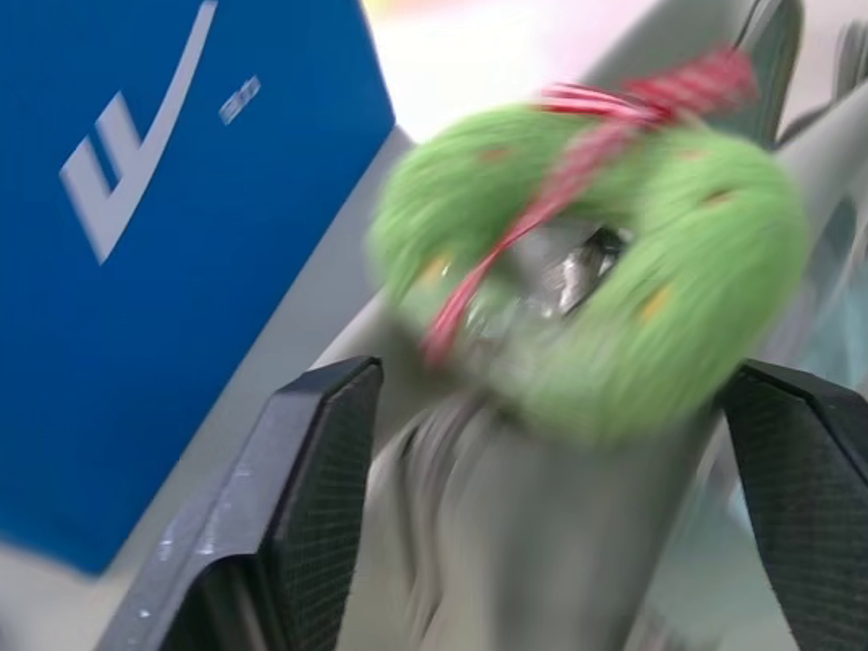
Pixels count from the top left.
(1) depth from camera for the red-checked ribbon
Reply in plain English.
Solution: Somewhere near 10.0 cm.
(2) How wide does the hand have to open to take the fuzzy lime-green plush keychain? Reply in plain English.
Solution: Close to 6.0 cm.
